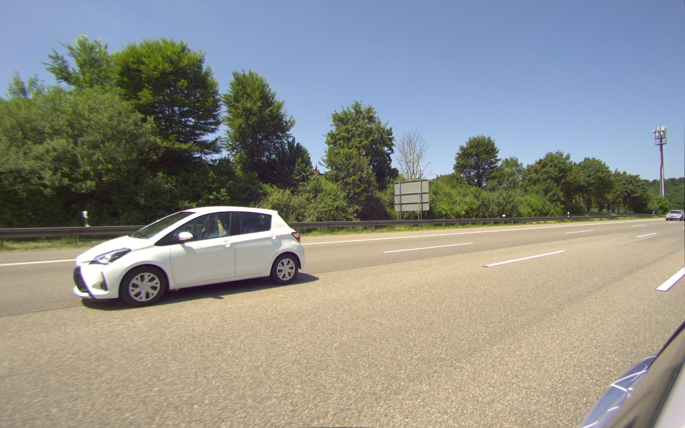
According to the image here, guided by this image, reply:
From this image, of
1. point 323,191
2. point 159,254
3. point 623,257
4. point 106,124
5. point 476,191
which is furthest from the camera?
point 476,191

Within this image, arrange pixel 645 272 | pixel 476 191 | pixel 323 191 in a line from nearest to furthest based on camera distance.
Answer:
pixel 645 272 → pixel 323 191 → pixel 476 191

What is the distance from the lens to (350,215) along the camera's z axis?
95.0 ft

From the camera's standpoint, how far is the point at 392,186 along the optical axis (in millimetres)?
34677

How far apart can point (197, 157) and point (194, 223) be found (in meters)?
18.7

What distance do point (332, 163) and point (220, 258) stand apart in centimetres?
2648

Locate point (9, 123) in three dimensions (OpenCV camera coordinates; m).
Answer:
(-16.13, -4.10, 17.40)

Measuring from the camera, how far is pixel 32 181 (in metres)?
16.4

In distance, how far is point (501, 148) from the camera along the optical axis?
4788 centimetres

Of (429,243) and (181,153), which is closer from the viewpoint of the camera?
(429,243)

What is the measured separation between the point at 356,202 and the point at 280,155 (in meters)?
7.47

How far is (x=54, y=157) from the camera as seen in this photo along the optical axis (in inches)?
671

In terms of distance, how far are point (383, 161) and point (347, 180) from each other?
738cm

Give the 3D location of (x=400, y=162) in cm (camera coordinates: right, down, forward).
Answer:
(684, -503, 3881)

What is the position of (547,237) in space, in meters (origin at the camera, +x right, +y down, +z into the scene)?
(11.40, 1.44, 19.24)

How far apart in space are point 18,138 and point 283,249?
60.5 feet

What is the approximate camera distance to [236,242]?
6333 mm

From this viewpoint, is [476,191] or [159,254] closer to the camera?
[159,254]

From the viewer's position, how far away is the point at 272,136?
1150 inches

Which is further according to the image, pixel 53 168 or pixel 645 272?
pixel 53 168

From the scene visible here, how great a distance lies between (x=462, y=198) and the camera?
40.5m

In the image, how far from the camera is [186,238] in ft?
19.5

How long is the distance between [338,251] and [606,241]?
13.6 m
